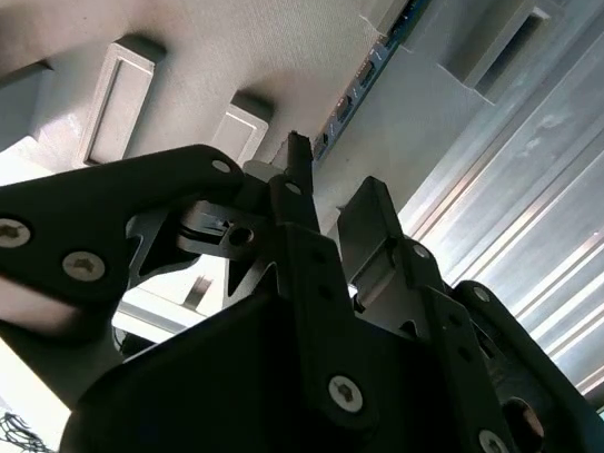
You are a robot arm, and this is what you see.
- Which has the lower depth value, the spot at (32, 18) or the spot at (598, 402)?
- The spot at (32, 18) and the spot at (598, 402) differ in depth, and the closer of them is the spot at (32, 18).
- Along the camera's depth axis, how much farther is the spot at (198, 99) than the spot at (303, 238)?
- Depth-wise, the spot at (198, 99) exceeds the spot at (303, 238) by 0.081 m.
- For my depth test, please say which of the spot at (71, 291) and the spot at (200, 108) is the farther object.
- Comparing the spot at (200, 108) and the spot at (71, 291), the more distant object is the spot at (200, 108).
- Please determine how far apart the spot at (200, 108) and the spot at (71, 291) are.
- The spot at (200, 108) and the spot at (71, 291) sit about 0.128 m from each other.
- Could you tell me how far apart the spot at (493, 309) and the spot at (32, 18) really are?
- As the crow flies, the spot at (493, 309) to the spot at (32, 18) is 0.189 m.
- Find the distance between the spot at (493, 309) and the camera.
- The distance between the camera and the spot at (493, 309) comes out to 0.121 m.
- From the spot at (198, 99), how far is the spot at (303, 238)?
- Between the spot at (198, 99) and the spot at (303, 238), the distance is 0.106 m.
